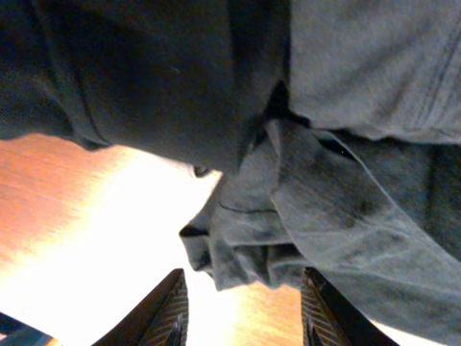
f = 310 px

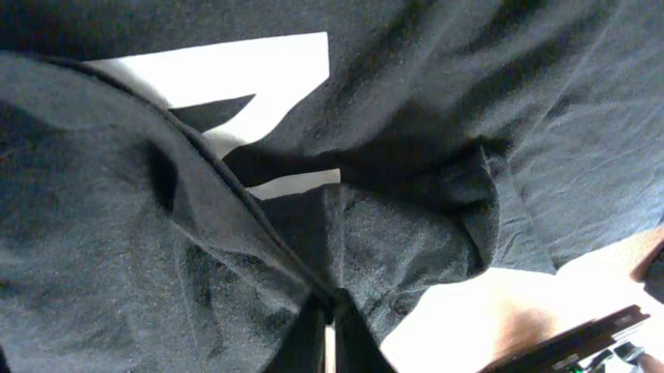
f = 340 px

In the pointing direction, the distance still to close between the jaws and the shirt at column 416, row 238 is 41 mm.
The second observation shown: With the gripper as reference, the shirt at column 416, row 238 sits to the right.
